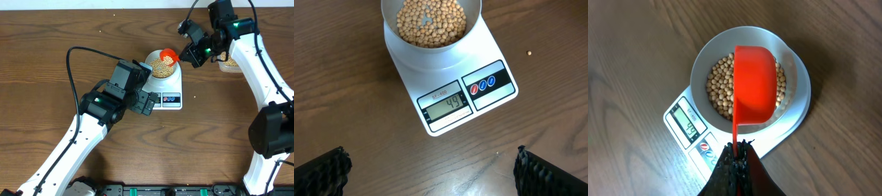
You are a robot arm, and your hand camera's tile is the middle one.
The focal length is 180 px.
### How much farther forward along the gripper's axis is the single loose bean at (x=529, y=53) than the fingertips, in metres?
Around 0.221 metres to go.

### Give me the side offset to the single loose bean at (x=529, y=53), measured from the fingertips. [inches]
Just about 6.1 inches right.

